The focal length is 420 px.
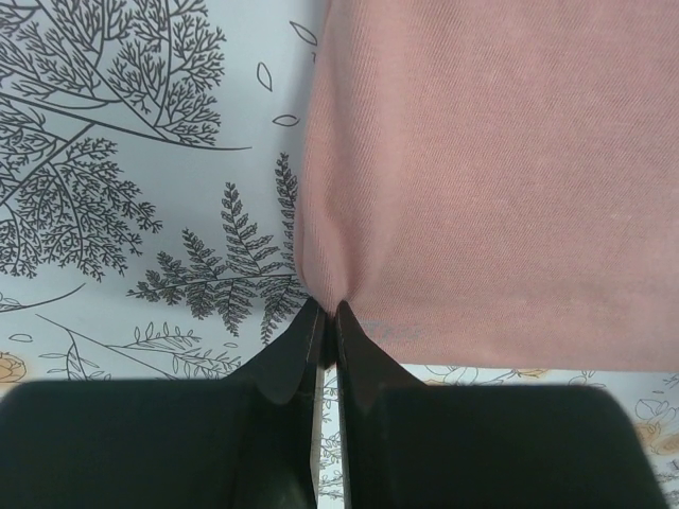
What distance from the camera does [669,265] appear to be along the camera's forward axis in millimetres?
146

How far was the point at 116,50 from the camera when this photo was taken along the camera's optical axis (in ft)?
0.318

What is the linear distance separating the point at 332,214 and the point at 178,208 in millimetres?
45

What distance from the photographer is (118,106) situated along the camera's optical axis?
10.4 centimetres

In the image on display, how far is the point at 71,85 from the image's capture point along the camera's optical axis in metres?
0.100

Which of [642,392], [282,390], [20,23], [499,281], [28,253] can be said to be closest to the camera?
[282,390]

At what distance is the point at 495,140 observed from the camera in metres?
0.118

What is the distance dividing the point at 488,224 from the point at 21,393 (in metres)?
0.126

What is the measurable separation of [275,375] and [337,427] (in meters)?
0.132

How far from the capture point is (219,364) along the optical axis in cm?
16.3

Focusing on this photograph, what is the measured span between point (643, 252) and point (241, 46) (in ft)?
0.476

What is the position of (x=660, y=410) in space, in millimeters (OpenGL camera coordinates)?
(181, -84, -226)

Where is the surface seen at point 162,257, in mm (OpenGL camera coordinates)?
(-53, 0, -132)

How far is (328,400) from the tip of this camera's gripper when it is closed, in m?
0.057

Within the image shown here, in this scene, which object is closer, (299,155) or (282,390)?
(282,390)

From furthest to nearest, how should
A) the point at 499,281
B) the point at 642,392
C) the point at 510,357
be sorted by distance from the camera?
the point at 642,392
the point at 510,357
the point at 499,281

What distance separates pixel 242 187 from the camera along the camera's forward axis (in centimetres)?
12.1

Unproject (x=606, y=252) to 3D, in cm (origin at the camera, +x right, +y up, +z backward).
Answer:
(9.4, 0.2, -14.1)

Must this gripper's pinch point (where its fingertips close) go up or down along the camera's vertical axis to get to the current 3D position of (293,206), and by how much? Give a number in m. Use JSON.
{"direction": "up", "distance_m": 0.034}

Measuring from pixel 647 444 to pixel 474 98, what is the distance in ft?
0.328

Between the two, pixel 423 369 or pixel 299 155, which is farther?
pixel 423 369

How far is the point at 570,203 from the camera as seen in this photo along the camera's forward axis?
0.428ft

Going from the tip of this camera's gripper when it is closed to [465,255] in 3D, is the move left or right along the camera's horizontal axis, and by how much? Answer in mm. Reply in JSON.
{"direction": "right", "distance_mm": 46}

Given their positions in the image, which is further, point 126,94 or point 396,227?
point 396,227

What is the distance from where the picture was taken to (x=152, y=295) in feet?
0.458

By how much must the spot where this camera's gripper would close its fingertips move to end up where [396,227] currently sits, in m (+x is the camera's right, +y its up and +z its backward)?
(0.022, 0.028, 0.019)
